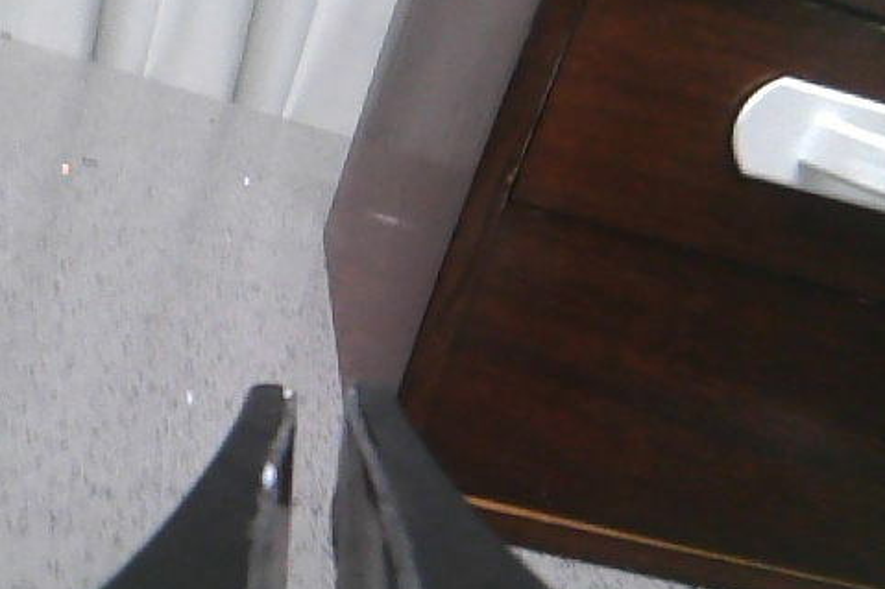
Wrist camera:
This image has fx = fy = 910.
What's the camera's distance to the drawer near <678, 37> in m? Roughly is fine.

~0.26 m

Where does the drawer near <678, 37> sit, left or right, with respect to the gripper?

right

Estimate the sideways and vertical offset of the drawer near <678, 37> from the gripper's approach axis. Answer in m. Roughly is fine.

0.10 m to the right, 0.02 m up

